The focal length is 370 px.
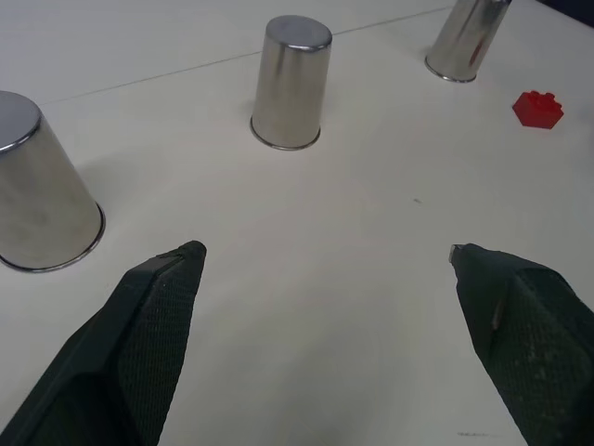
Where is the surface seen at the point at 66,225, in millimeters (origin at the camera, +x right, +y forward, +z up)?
(-124, 195, -1)

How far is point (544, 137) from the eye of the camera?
0.35 metres

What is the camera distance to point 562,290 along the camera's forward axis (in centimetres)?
6.7

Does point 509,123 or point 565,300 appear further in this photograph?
point 509,123

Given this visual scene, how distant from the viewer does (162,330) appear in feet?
0.24

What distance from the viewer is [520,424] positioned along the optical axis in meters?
0.07

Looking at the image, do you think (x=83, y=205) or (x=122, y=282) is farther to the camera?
(x=83, y=205)

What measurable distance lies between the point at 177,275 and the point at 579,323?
0.08m

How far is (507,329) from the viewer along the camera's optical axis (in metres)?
0.07

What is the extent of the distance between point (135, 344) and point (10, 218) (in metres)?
0.16

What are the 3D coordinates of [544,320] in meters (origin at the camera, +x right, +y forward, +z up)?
(0.044, 0.064, -0.017)

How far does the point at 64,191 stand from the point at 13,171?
28mm

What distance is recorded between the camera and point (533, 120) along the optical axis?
35.2 cm

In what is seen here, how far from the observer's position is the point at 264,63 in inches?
10.02

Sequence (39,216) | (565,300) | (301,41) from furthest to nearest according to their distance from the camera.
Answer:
(301,41)
(39,216)
(565,300)

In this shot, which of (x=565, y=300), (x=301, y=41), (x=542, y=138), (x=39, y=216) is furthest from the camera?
(x=542, y=138)

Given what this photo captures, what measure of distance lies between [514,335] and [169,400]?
0.233 feet

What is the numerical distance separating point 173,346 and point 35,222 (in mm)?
152

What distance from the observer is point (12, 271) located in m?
0.20

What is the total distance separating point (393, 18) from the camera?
0.46m

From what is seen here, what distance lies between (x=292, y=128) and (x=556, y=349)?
24.0cm

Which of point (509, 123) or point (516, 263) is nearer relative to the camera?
point (516, 263)

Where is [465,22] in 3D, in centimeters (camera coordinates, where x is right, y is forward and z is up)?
(16.9, 36.2, 20.2)
